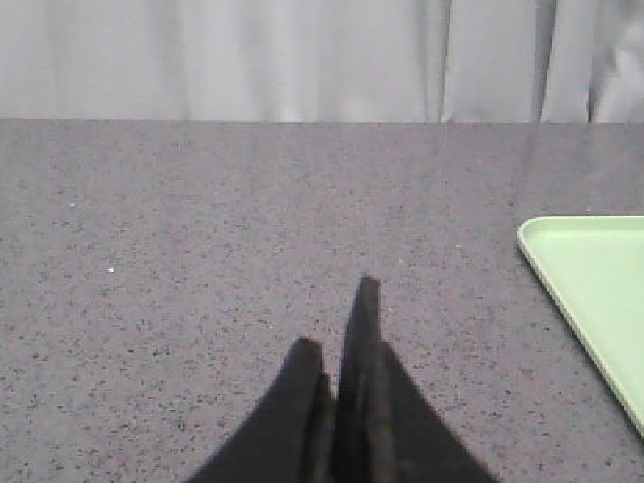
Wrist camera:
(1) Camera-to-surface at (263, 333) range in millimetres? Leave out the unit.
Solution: 466
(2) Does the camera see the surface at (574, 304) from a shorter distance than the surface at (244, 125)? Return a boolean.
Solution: True
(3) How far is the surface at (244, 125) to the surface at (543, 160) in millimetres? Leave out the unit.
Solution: 295
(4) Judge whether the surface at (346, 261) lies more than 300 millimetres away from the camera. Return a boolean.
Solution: True
